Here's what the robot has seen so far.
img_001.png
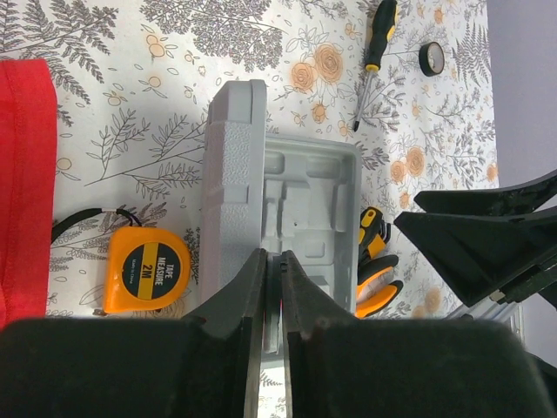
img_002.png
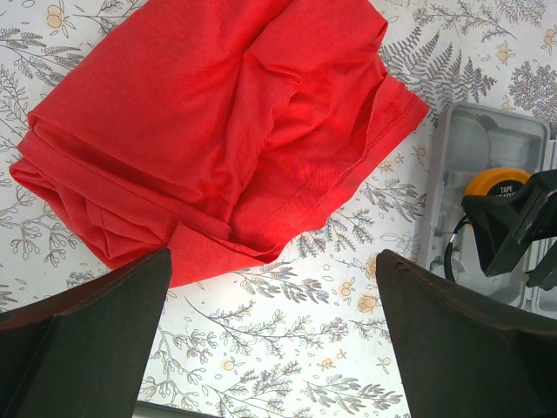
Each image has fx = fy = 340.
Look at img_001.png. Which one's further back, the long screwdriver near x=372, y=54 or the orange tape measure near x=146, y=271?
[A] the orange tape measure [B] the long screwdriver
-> [B] the long screwdriver
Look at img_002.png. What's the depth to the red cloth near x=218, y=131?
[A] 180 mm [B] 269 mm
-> [B] 269 mm
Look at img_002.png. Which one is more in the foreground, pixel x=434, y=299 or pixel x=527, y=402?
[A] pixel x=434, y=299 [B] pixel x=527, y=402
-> [B] pixel x=527, y=402
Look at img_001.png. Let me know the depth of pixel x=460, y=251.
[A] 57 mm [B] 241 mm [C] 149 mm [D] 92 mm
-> [B] 241 mm
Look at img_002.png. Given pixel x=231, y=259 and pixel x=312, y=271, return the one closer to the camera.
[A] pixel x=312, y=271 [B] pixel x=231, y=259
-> [B] pixel x=231, y=259
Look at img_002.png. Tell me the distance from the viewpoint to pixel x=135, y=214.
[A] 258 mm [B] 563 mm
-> [A] 258 mm
